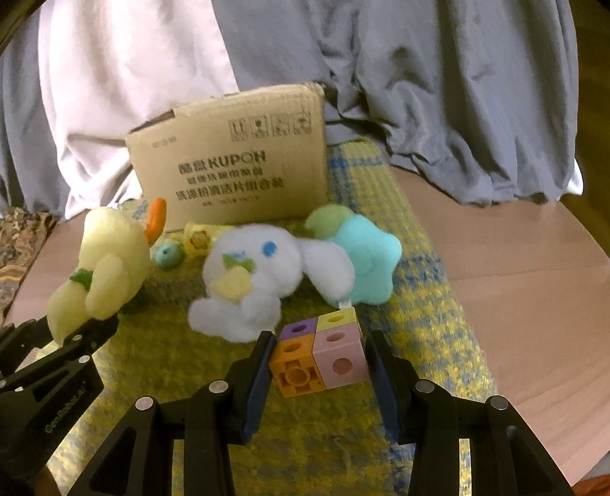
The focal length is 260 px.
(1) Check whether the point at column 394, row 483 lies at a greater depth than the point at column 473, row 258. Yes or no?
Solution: no
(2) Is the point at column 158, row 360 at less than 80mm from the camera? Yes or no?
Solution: no
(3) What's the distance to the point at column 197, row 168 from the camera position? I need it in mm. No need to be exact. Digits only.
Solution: 268
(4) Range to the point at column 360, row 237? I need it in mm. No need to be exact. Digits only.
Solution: 214
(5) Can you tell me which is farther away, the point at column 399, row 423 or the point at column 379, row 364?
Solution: point at column 379, row 364
